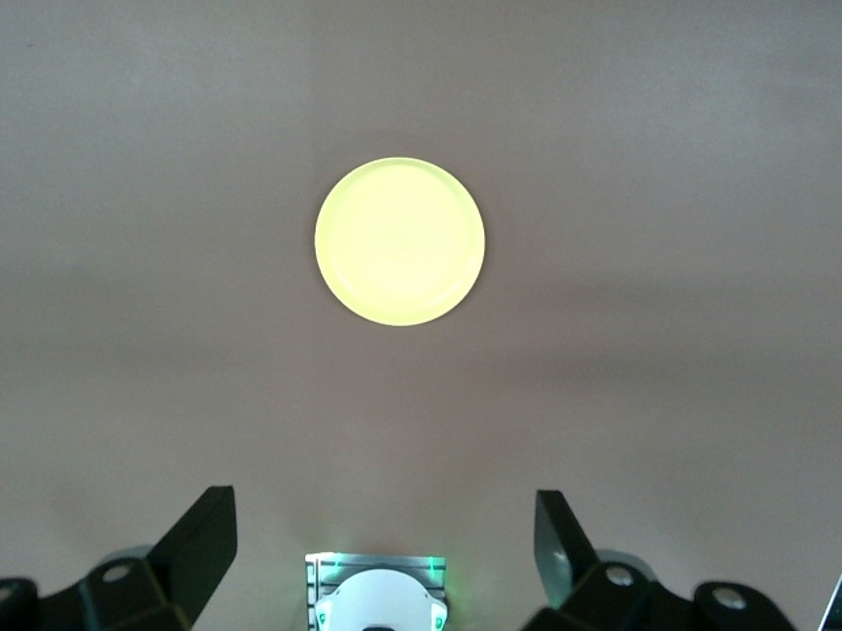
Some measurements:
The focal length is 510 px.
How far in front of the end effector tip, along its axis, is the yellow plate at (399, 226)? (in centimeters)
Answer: 41.3 centimeters
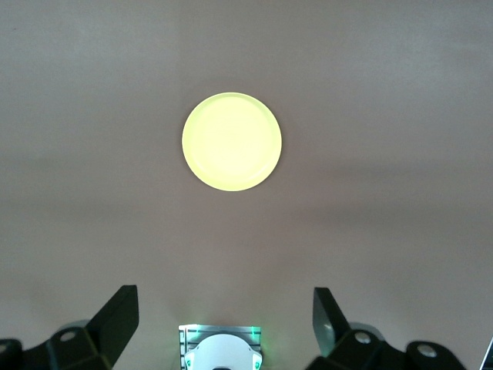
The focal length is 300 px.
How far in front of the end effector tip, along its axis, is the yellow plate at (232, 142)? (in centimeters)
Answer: 41.6 centimeters
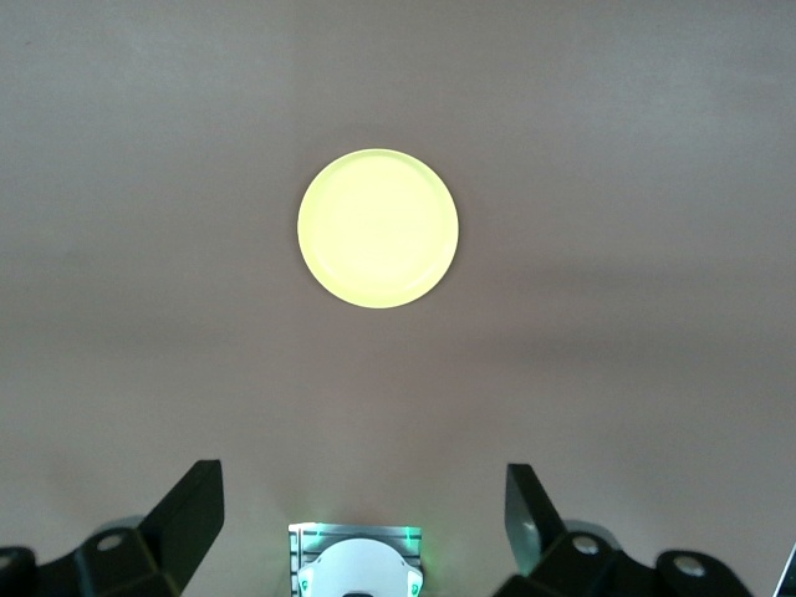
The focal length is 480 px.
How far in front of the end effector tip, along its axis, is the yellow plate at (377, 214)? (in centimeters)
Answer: 41.3 centimeters
